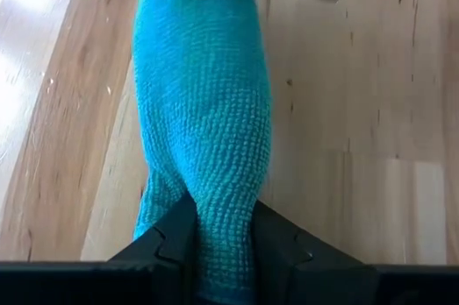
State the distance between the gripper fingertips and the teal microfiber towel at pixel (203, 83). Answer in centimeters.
4.8 cm away.

